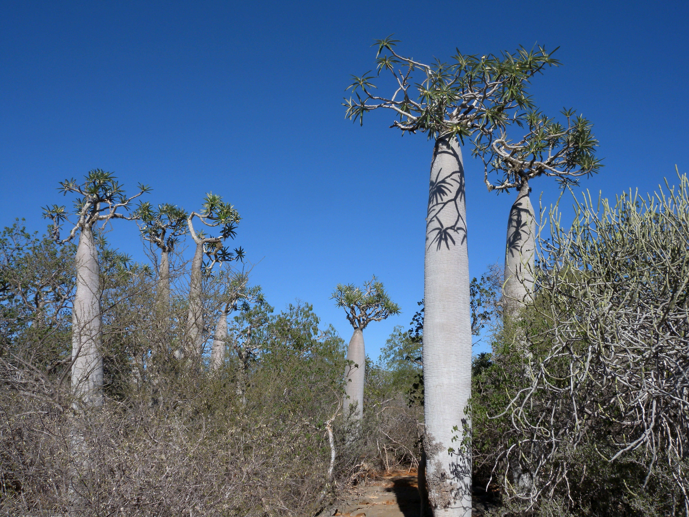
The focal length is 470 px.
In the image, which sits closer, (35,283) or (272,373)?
(272,373)

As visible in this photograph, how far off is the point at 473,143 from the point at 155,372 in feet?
21.4

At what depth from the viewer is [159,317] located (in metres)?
7.94

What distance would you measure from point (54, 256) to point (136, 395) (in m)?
8.26

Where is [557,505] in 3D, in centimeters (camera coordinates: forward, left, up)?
(411, -187, -217)

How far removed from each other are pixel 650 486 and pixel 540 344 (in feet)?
6.38

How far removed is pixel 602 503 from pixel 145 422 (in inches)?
198

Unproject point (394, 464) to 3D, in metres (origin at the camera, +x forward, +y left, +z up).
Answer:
(10.70, -1.13, -4.71)

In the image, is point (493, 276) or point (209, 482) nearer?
point (209, 482)

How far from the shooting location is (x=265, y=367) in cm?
881

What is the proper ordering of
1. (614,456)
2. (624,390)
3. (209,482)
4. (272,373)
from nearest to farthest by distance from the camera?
(614,456) → (624,390) → (209,482) → (272,373)

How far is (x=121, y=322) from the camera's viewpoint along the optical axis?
8.09m

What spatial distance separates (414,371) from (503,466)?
17.3 m

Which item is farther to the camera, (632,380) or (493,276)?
(493,276)

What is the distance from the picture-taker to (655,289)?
3.80 meters

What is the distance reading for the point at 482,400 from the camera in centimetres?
637

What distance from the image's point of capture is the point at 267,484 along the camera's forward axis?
5.71 m

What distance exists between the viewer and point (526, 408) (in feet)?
15.5

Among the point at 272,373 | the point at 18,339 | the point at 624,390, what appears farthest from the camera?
the point at 18,339

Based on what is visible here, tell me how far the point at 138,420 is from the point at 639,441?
16.9ft

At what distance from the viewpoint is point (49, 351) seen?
8641mm

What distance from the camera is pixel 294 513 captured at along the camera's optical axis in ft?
20.4

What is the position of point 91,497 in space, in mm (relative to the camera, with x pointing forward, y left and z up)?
(3785, 2049, -1933)
